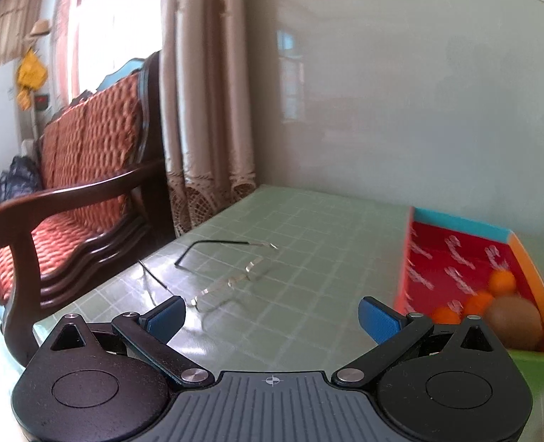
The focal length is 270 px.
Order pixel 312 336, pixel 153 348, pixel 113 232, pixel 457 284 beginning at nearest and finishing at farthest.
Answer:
pixel 153 348, pixel 312 336, pixel 457 284, pixel 113 232

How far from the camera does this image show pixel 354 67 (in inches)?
17.97

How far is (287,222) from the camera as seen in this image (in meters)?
0.43

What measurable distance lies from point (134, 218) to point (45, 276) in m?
0.30

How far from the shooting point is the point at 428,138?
0.43 metres

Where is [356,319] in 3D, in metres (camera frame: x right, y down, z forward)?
(0.080, 0.092, 0.229)

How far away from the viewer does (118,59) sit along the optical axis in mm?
943

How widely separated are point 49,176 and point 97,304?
1.53m

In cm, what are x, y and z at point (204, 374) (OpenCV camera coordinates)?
(-1.8, 4.0, 5.9)

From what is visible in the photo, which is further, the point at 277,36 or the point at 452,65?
the point at 277,36

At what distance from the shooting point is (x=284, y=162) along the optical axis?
622 mm

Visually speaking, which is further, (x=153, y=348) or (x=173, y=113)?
(x=173, y=113)

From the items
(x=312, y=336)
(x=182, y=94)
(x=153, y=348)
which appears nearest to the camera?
(x=153, y=348)

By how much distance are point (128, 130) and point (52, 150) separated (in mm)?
1071

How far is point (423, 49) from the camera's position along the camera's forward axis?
36.8 centimetres

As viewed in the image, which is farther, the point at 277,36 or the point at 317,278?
the point at 277,36

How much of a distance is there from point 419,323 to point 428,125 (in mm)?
479

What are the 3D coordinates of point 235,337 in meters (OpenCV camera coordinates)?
(-0.032, 0.101, 0.216)

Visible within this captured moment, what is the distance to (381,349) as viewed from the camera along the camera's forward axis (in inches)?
2.71

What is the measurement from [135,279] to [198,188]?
0.32 metres

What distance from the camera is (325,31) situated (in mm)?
451

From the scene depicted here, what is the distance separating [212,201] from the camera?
600mm

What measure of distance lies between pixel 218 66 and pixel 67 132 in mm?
991
